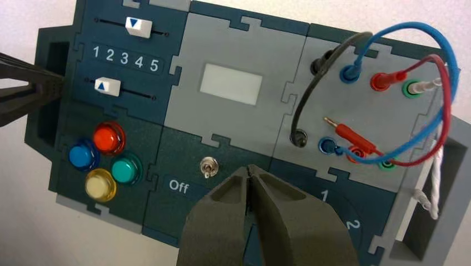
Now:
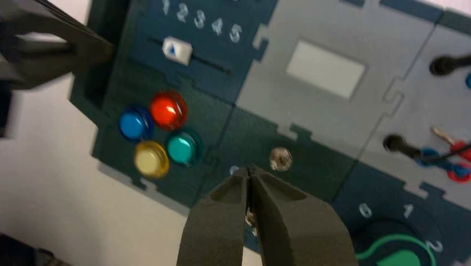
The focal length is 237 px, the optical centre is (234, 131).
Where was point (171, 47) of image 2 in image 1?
[101, 85]
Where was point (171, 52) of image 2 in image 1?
[102, 89]
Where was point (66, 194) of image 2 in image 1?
[39, 235]
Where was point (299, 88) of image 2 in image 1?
[213, 103]
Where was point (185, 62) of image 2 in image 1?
[117, 95]
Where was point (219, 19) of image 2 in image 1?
[141, 57]
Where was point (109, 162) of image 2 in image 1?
[66, 193]
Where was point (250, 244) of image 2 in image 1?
hidden
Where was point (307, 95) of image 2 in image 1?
[220, 107]
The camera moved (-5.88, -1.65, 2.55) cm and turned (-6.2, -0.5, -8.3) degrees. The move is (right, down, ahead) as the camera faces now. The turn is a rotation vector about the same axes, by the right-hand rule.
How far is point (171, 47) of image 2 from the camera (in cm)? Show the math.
Match in image 1: (101, 85)
Lens distortion: small
Without the rotation = (101, 85) rotated by (6.2, 0.5, 8.3) degrees = (110, 39)
Parallax in x = 110 - 171 = -61 px
Pixels from centre = 110 - 234 = -124 px
Depth = (focal length * move right - pixels from centre * move ahead) / parallax = (237 * (-5.88) - (-124) * 2.55) / (-61) = (-1393.56 - (-316.2)) / (-61) = -1077.36 / (-61) = 17.7 cm
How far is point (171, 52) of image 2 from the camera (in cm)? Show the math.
Match in image 1: (102, 89)
Lens distortion: small
Without the rotation = (102, 89) rotated by (6.2, 0.5, 8.3) degrees = (110, 43)
Parallax in x = 110 - 171 = -61 px
Pixels from centre = 110 - 234 = -124 px
Depth = (focal length * move right - pixels from centre * move ahead) / parallax = (237 * (-5.88) - (-124) * 2.55) / (-61) = (-1393.56 - (-316.2)) / (-61) = -1077.36 / (-61) = 17.7 cm
